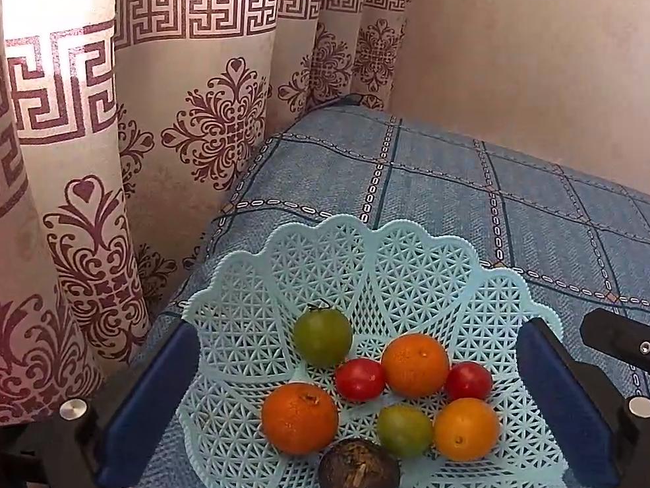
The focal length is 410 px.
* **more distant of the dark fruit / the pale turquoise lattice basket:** pale turquoise lattice basket
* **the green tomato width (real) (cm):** 4
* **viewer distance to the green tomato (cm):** 22
